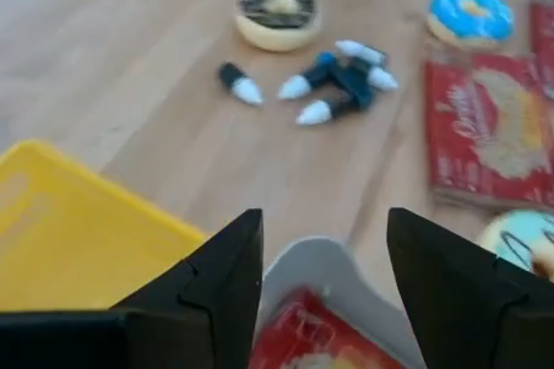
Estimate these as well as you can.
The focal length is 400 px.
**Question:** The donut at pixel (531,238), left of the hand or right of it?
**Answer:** right

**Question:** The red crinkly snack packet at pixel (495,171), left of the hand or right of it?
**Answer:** right

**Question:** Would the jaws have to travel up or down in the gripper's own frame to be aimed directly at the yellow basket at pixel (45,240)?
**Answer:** down

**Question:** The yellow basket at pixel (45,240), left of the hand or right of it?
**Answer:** left

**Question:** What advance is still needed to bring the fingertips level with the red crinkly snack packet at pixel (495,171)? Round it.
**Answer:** 18 centimeters

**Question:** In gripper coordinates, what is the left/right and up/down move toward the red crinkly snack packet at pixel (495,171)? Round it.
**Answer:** right 15 centimeters; down 6 centimeters

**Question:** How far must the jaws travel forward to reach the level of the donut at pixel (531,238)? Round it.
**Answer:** 13 centimeters

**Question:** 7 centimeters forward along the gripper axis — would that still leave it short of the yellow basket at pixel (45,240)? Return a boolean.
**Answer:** true

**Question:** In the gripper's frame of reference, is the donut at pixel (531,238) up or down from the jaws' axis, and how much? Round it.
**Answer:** down 9 centimeters

